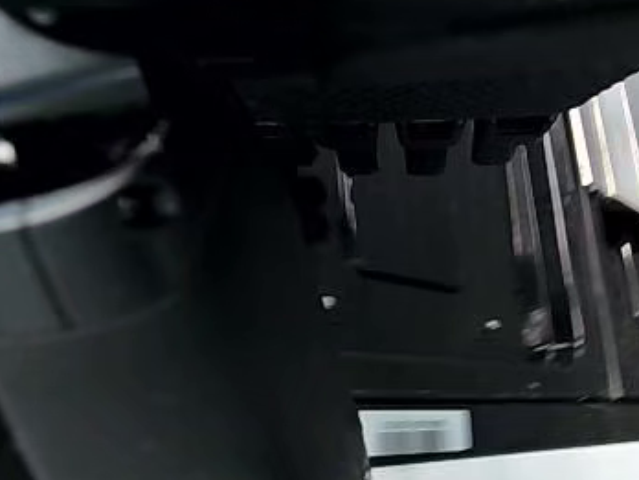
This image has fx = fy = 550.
Measured from the camera, the point at (586, 89) is 6.5 cm away.
Measured from the camera, the point at (35, 45) is 5.5 cm away.
Measured from the camera, the point at (522, 113) is 7.5 cm away.
Measured from the camera, the point at (246, 479) is 5.9 cm away.
Measured from the camera, the point at (493, 140) is 10.7 cm away.
